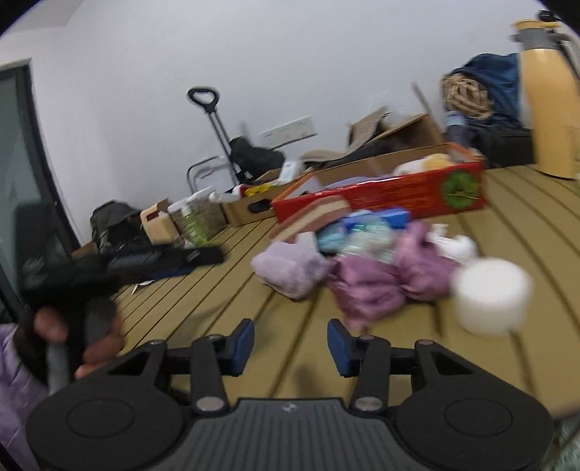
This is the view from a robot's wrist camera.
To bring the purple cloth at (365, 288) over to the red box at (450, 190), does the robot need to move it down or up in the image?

up

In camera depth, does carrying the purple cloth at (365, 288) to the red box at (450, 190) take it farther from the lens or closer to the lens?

farther

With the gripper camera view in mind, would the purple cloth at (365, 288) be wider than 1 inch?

yes

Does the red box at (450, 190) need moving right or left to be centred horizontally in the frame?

left

